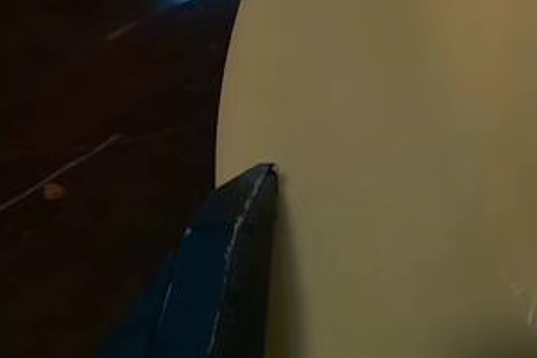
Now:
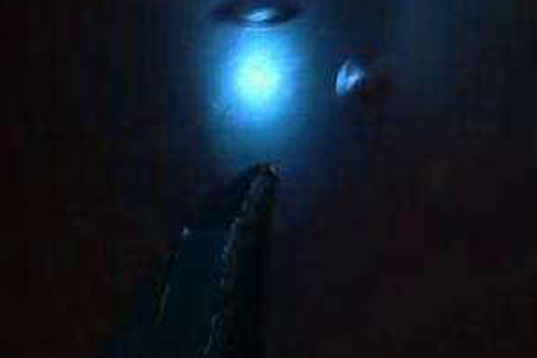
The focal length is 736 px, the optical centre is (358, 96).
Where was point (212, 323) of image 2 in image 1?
on the gripper
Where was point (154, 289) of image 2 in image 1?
on the gripper
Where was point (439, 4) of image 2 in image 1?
out of view
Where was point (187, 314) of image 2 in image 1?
on the gripper
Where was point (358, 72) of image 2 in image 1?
out of view
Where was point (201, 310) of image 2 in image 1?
on the gripper
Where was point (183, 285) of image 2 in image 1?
on the gripper
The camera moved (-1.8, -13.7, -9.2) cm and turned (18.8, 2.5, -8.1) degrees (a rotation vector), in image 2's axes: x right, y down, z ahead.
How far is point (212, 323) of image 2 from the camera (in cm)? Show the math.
Match in image 1: it moves with the camera, so can't triangulate
Depth ≈ 7.3 cm
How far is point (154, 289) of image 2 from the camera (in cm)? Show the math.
Match in image 1: it moves with the camera, so can't triangulate
Depth ≈ 8.1 cm
